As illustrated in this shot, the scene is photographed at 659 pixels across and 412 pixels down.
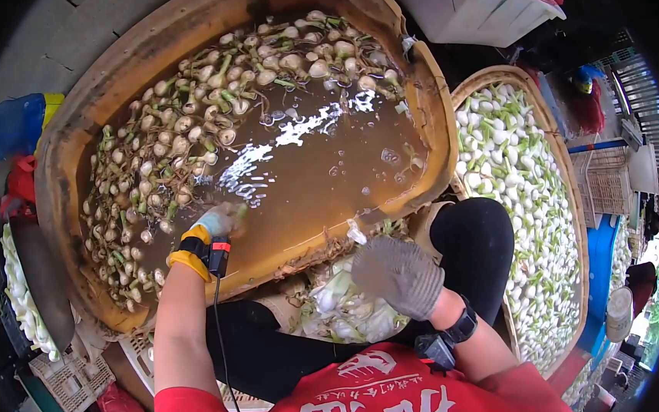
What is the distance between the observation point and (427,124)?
1.665 ft

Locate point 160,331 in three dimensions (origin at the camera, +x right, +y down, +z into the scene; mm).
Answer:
(-220, 159, 217)

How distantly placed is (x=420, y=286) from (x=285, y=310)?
40.8 cm

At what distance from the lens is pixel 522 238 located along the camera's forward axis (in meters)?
0.59

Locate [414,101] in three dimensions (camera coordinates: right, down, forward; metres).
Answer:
(0.208, -0.257, 0.513)

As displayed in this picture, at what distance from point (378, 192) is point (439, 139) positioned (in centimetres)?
19.8

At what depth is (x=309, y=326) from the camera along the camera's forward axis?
2.114ft

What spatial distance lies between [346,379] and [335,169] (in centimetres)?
42.4

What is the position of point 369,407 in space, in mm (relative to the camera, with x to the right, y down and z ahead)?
(46, 213, 182)

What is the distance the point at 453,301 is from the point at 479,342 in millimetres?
87

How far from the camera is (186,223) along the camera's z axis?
521mm

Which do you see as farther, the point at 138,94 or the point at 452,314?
the point at 138,94

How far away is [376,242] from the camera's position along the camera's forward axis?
283mm

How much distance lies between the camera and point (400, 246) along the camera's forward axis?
26.8 centimetres

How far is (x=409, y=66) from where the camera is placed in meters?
0.50

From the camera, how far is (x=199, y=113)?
52.7 centimetres

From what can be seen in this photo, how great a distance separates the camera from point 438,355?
0.729ft

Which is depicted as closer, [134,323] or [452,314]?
[452,314]

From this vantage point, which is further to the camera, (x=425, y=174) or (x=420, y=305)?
(x=425, y=174)

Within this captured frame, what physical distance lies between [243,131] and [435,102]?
1.502 feet

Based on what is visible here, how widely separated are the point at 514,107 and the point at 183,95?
100.9cm
